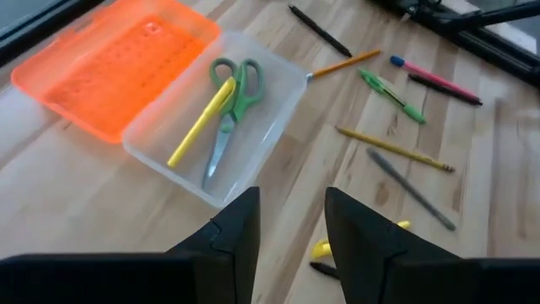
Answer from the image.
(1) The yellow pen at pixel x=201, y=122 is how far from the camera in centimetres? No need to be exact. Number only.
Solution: 32
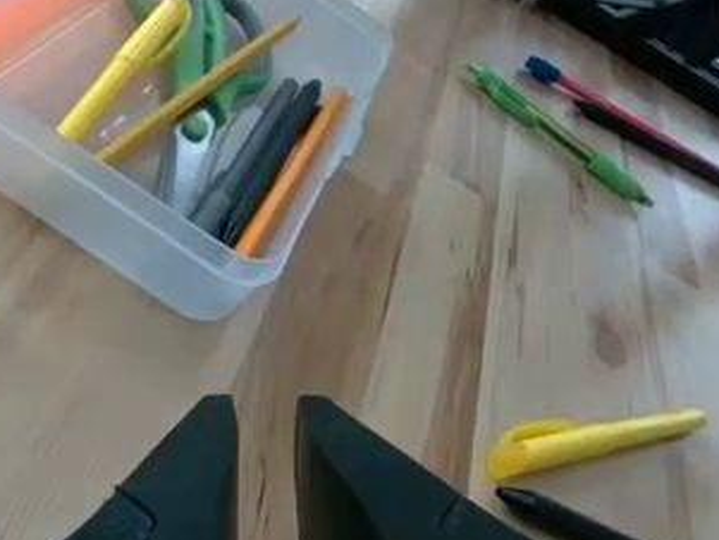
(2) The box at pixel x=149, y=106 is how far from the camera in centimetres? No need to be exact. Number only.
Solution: 30
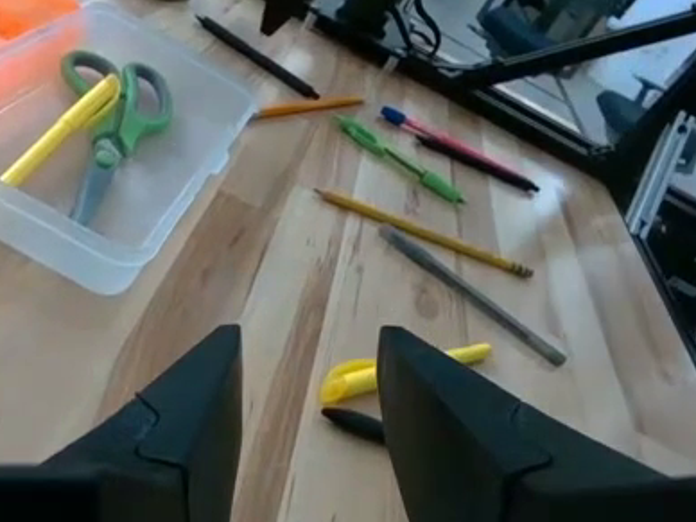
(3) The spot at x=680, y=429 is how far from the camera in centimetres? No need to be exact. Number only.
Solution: 43
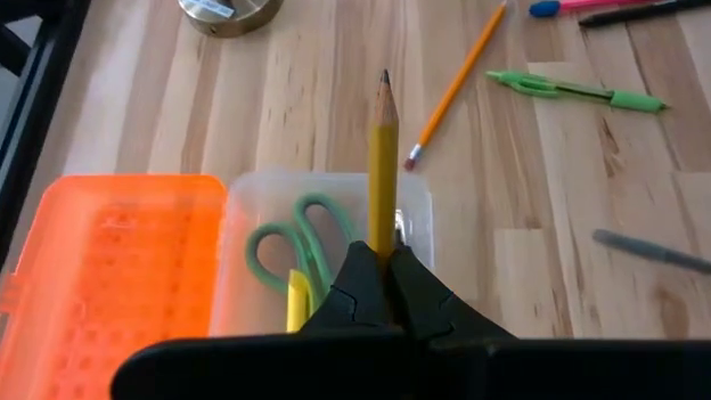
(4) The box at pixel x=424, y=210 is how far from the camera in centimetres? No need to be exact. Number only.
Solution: 27
